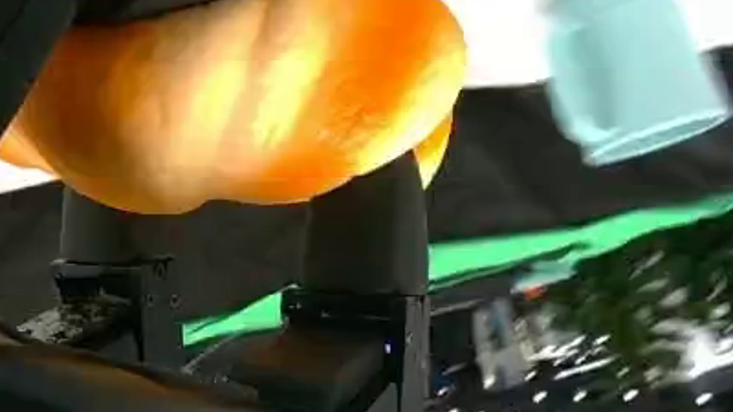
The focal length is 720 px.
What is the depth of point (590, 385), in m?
4.638
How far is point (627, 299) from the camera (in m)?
4.029
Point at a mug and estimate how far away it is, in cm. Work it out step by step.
Location: (636, 90)
Edge pixels: (551, 101), (690, 31)
Apparent span = √((690 − 551)² + (101 − 31)²) = 156 px
Physical span ≈ 8.1 cm
Distance = focal length × physical span / apparent span = 720 × 8.1 / 156 = 37.4 cm
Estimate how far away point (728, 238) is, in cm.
379.0
